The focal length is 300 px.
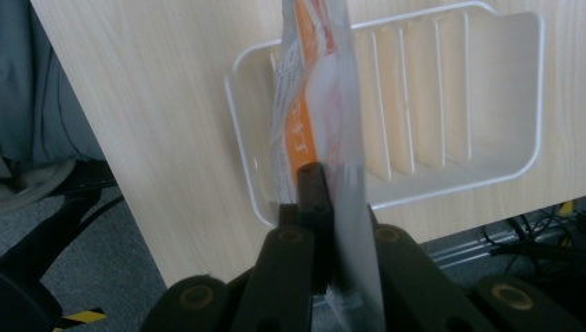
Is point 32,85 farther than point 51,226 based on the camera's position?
No

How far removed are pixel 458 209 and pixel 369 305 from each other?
35.1cm

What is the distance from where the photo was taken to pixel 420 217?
361mm

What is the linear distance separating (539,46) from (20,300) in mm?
467

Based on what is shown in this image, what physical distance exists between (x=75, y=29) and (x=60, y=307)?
0.261 meters

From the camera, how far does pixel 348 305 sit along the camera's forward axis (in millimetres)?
73

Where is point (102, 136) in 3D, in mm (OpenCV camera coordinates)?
(-191, -30, 301)

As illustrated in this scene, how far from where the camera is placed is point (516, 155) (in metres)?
0.255

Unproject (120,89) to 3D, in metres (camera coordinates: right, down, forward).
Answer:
(-0.167, -0.074, 0.290)

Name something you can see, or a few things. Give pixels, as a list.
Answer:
- pouch (318,104)

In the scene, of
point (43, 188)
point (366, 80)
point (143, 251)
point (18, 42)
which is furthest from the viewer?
point (143, 251)

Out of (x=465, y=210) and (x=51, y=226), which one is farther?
(x=51, y=226)

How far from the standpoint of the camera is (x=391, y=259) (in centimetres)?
6.5

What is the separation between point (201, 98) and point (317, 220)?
252 mm

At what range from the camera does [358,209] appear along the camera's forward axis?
6.9 centimetres

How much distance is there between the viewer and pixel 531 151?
246 mm

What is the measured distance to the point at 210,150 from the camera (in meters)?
0.315

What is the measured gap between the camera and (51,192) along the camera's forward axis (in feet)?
1.461
